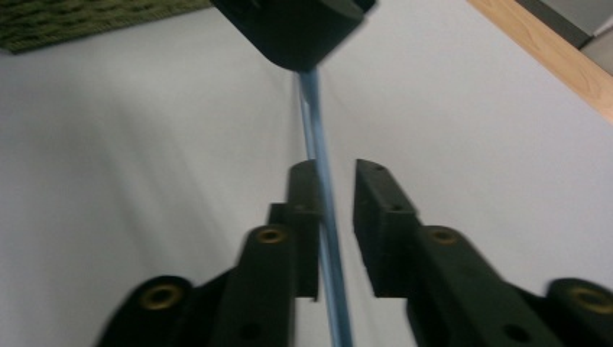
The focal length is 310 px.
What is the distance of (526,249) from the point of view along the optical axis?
0.23 metres

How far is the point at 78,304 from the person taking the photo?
0.19 meters

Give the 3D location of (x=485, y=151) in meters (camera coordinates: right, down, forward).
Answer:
(0.154, -0.020, 0.268)

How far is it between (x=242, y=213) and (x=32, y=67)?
22.0cm

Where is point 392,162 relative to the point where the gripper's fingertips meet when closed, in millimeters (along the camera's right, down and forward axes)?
(61, -18, 141)

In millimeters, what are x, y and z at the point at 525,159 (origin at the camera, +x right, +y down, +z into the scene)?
(189, -13, 268)

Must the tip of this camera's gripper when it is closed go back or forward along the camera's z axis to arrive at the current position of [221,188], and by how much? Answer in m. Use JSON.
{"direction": "forward", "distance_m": 0.117}

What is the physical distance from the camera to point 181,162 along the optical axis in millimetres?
236

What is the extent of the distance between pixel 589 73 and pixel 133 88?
47.4 cm

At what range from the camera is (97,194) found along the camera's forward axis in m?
0.22

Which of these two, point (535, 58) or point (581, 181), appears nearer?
point (581, 181)

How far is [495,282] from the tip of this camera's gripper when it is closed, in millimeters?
63

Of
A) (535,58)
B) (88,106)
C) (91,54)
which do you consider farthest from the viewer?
(535,58)

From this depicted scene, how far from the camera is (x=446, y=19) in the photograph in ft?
1.14

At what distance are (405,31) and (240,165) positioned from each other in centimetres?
23.1

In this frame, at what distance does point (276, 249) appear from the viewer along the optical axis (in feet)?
0.22

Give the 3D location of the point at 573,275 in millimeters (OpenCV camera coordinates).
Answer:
(193, 73, 224)

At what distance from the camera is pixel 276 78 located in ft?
0.93

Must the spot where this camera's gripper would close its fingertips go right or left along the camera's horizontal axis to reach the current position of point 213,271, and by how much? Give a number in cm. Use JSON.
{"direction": "left", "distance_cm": 6.9}

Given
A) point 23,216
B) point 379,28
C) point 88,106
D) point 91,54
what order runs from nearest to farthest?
point 23,216
point 88,106
point 91,54
point 379,28

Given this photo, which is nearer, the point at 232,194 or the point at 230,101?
the point at 232,194

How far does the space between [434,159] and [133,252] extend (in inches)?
9.22

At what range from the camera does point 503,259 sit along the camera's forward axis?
0.738 feet

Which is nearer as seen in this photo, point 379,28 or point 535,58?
point 379,28

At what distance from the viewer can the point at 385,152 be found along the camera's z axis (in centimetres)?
25.7

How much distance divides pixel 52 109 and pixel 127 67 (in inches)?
2.62

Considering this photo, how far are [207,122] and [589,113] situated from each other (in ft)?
1.17
